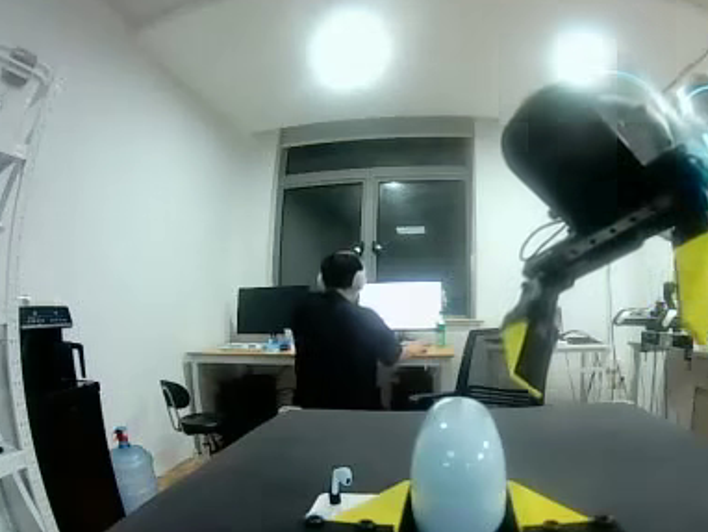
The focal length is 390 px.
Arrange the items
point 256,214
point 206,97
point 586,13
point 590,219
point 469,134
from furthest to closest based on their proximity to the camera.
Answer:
point 256,214
point 469,134
point 206,97
point 586,13
point 590,219

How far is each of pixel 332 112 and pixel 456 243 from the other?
55.94 inches

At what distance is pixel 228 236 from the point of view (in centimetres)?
294.1

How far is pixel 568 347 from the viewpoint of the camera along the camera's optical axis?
1926 millimetres

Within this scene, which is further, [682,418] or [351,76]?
[351,76]

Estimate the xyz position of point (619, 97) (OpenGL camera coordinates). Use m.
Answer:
(0.178, 0.135, -0.217)

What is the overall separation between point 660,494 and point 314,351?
1.433 meters

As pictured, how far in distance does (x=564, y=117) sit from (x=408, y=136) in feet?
9.832

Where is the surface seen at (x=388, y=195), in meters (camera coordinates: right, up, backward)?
(0.253, 0.559, -3.063)

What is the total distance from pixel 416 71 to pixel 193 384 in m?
2.444

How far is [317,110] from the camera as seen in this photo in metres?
2.874

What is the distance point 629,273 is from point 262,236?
9.392 ft

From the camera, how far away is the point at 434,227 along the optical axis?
2920 mm

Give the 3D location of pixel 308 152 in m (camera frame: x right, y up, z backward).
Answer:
(-0.425, 0.975, -3.281)

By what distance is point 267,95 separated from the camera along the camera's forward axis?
2.661 m

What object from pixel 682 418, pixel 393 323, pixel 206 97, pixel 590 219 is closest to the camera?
pixel 590 219

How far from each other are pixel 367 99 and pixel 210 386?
2273mm

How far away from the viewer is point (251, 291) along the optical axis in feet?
9.011

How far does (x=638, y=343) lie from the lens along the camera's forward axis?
1913mm

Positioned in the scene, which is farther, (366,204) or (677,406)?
(366,204)

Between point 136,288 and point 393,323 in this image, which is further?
point 393,323

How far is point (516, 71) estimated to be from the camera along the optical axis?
2.179 m

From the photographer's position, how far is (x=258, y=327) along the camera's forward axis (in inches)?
105.17
